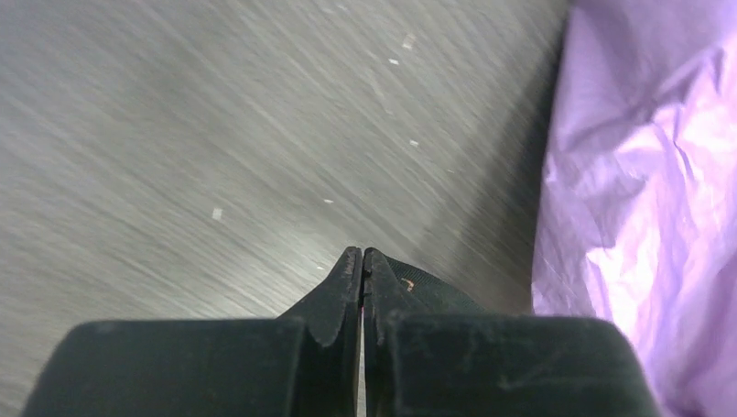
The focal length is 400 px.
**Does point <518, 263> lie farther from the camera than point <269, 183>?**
yes

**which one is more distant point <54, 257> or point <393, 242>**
point <393, 242>

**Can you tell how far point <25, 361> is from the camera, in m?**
~0.208 meters

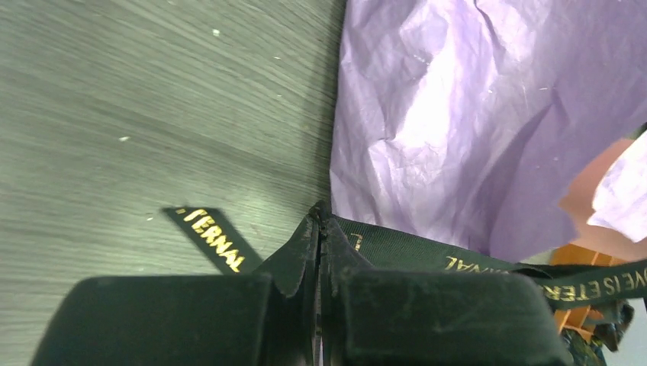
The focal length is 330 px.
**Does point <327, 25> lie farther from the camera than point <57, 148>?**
yes

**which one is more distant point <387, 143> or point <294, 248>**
point <387, 143>

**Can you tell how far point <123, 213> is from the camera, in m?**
~0.173 meters

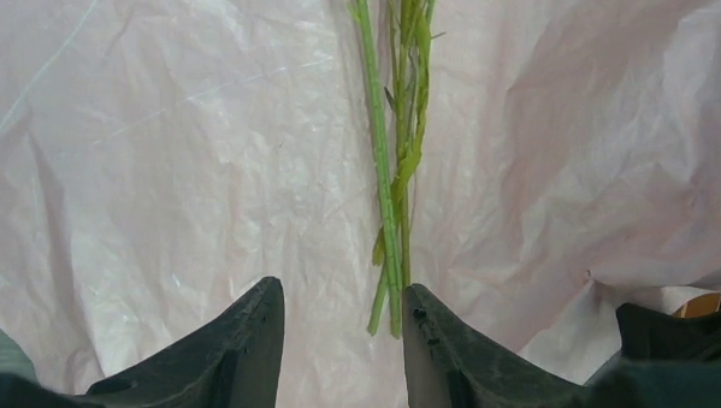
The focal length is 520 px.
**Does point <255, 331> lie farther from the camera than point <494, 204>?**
no

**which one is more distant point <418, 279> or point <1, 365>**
point <418, 279>

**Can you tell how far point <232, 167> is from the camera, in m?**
~0.301 meters

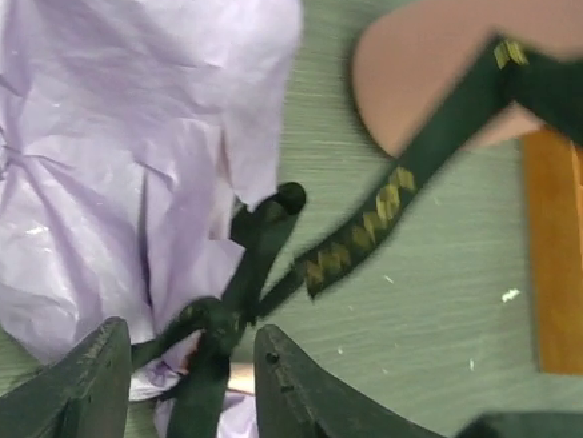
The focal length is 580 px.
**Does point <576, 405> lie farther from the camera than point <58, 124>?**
yes

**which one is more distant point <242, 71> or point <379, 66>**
point <379, 66>

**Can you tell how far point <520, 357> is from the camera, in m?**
~0.570 meters

